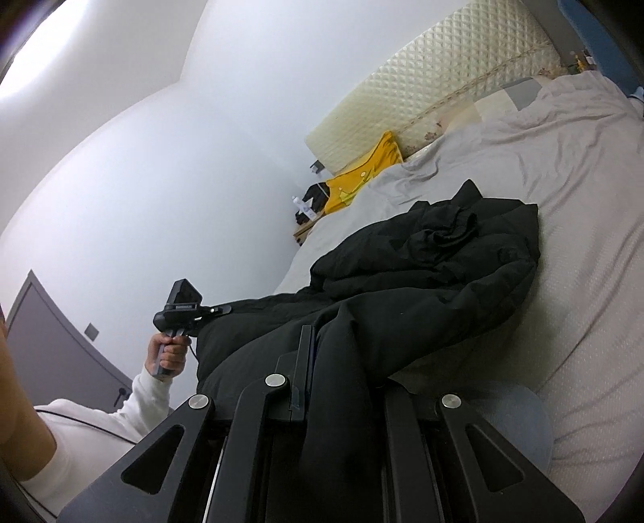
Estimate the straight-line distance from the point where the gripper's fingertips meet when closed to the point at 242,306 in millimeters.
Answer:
362

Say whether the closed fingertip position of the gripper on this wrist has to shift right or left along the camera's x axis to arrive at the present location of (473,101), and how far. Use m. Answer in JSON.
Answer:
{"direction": "right", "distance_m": 0.667}

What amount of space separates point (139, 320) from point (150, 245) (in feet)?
1.552

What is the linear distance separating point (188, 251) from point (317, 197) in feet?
3.426

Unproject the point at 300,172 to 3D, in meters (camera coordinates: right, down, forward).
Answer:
(-0.168, -0.810, 1.985)

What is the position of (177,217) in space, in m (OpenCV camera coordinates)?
(-0.968, -0.338, 1.445)

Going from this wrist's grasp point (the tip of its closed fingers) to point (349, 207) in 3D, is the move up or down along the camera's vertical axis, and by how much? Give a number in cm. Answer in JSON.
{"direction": "up", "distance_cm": 34.4}

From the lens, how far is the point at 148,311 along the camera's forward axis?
1.213m

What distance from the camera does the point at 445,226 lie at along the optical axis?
0.263 meters

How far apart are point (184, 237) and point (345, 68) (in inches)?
58.30

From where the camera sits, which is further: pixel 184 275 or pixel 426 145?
pixel 184 275

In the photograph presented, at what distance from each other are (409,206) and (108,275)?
1.650m

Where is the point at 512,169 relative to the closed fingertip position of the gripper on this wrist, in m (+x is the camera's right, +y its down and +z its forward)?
(0.503, -0.295, 0.333)

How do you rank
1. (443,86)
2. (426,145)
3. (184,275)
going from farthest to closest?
(184,275) > (426,145) > (443,86)

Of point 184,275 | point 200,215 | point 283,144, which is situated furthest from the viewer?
point 283,144

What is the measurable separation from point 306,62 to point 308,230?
122.7 centimetres

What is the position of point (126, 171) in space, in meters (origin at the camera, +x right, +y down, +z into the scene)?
(-1.362, -0.674, 1.239)

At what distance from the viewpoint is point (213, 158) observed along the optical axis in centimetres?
168.7

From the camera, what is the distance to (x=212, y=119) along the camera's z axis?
173.4 cm

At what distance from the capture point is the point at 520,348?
0.656ft

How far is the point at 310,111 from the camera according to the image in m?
1.475

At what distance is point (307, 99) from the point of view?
1399 millimetres

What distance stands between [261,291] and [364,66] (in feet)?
5.293

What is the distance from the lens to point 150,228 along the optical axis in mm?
1316

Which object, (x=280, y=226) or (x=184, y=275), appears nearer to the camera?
(x=184, y=275)

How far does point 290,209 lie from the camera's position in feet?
6.582
